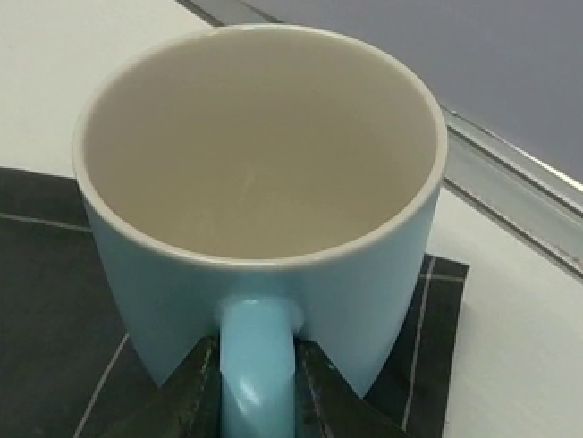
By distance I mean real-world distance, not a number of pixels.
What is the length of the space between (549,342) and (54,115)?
8.97 inches

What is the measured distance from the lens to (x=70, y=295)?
0.808 ft

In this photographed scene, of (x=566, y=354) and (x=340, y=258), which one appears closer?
(x=340, y=258)

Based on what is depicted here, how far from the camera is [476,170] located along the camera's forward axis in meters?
0.307

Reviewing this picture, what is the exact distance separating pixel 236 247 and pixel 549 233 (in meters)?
0.146

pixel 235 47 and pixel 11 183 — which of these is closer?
pixel 235 47

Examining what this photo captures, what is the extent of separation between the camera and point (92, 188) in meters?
0.138

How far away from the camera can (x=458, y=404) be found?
0.224 meters

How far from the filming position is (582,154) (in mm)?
292

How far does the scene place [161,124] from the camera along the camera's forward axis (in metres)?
0.171

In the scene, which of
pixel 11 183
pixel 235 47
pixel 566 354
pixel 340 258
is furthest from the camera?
pixel 11 183

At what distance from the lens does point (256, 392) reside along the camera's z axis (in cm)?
11.2

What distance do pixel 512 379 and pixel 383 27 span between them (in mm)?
184

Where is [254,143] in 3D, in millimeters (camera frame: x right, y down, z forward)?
(-10, -19, 185)

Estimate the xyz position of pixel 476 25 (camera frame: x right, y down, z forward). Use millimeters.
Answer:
(76, -80, 300)

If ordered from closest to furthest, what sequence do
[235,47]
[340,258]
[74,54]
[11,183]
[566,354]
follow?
[340,258]
[235,47]
[566,354]
[11,183]
[74,54]

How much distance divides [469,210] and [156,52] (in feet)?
0.533

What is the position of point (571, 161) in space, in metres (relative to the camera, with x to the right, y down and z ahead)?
(0.115, -0.023, 0.298)

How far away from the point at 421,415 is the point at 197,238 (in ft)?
0.297

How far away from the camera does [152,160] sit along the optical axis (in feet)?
0.564

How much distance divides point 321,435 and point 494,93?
0.250 m

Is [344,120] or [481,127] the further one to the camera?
[481,127]

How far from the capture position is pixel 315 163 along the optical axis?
0.605ft
